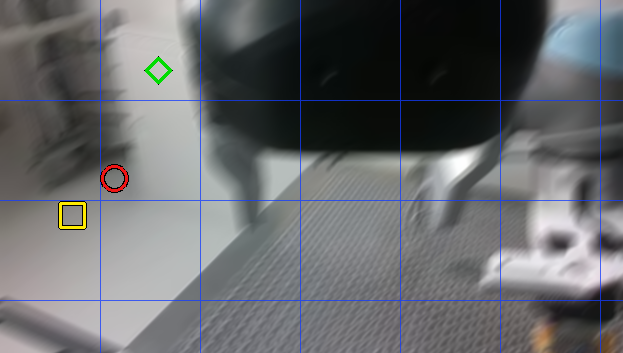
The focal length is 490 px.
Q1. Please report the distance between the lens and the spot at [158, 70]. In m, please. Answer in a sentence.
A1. Looking through the camera, the spot at [158, 70] is about 1.77 meters away.

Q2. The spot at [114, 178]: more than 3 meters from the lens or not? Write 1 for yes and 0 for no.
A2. 0

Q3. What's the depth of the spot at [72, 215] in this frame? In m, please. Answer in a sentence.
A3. The spot at [72, 215] has a depth from the camera of 2.02 meters.

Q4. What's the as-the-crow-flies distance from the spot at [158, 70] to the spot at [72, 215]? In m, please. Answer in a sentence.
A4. The direct distance between the spot at [158, 70] and the spot at [72, 215] works out to 0.74 meters.

